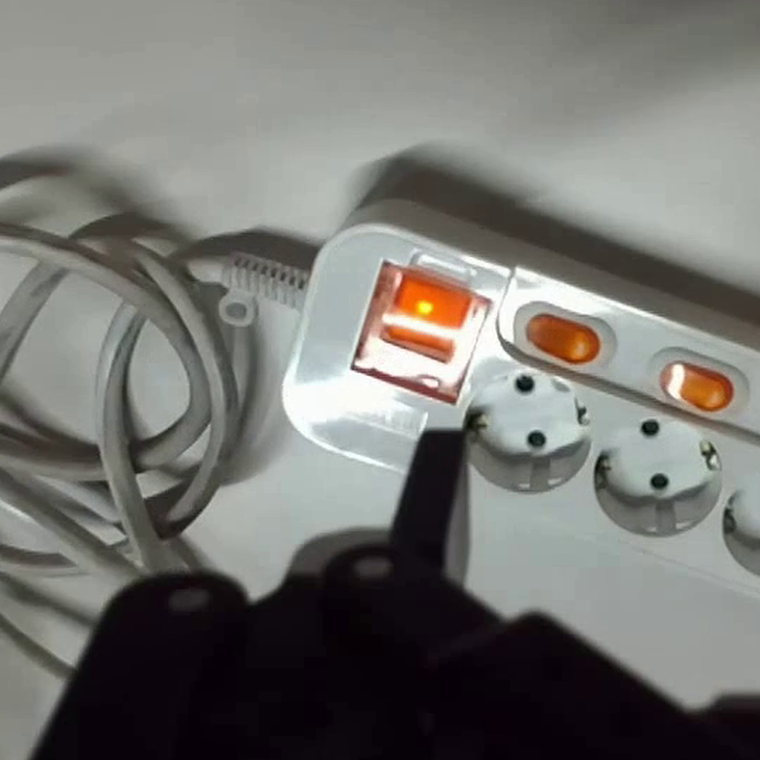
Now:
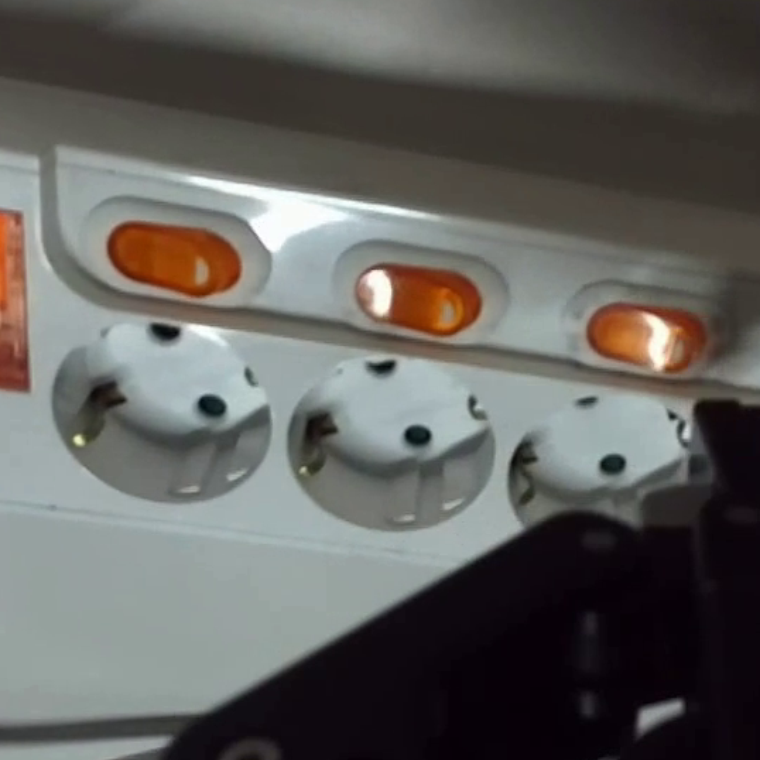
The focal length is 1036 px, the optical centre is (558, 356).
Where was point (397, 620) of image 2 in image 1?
on the gripper
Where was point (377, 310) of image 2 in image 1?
[672, 388]
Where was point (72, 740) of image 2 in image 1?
hidden
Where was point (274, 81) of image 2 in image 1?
[612, 249]
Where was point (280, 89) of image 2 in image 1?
[614, 255]
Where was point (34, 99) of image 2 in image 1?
[494, 239]
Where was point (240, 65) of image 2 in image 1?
[595, 237]
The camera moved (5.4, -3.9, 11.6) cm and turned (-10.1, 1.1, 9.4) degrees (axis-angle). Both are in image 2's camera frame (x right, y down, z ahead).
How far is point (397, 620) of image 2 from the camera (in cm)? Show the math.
Match in image 1: it moves with the camera, so can't triangulate
Estimated depth: about 10.5 cm
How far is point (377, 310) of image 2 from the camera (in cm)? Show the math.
Match in image 1: (672, 388)
Lens distortion: small
With the camera's turn undone = (672, 388) rotated by (10.1, -1.1, -9.4) degrees = (642, 187)
Parallax in x = 642 - 377 = 265 px
Pixels from centre = 642 - 558 = 84 px
Depth = (focal length * move right - pixels from centre * move ahead) / parallax = (1036 * 5.4 - 84 * 11.6) / 265 = (5594.4 - 974.4) / 265 = 4620 / 265 = 17.4 cm
